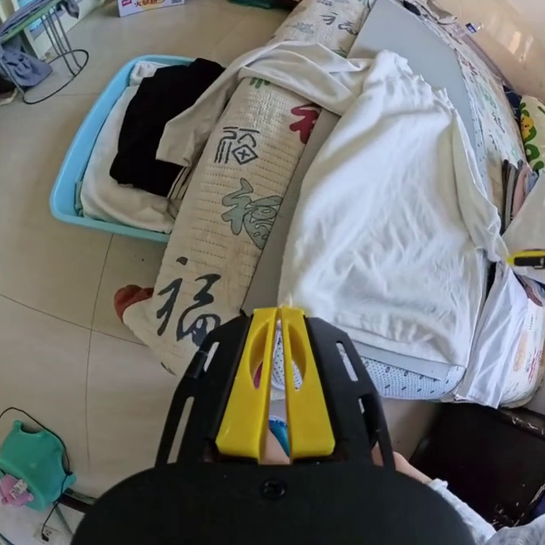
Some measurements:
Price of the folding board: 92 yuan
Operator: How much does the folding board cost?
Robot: 92 yuan
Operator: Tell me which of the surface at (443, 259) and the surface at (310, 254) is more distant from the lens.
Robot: I think the surface at (443, 259).
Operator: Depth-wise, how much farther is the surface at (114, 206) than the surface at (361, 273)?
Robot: Around 136 millimetres deeper.
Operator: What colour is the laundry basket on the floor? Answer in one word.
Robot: Blue
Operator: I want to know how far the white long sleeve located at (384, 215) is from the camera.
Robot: Close to 322 millimetres.
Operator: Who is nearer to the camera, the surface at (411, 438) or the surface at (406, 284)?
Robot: I'd say the surface at (406, 284).
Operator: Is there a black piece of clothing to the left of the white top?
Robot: Yes, a black garment lies in the container on the left.
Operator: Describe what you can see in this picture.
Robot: A gripper with yellow tips points at a white long-sleeved top spread on a flat grey surface over patterned fabric, with a tub of clothes on the tiled floor to the left.
